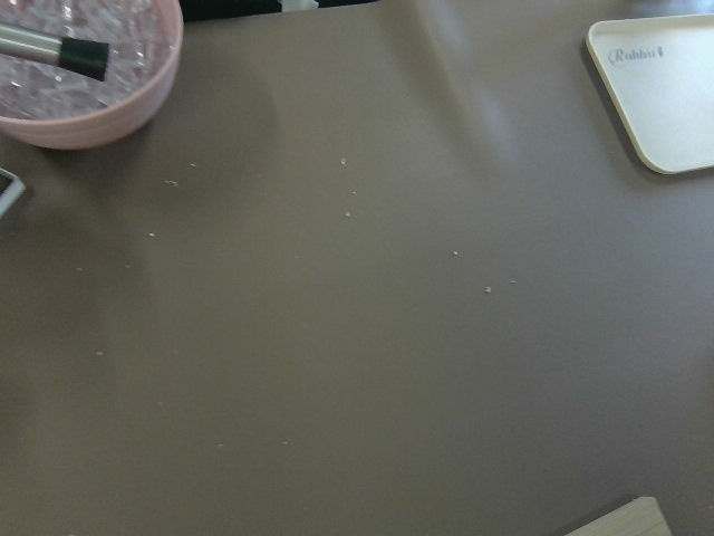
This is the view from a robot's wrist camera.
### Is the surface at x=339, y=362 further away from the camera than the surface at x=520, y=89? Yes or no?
No.

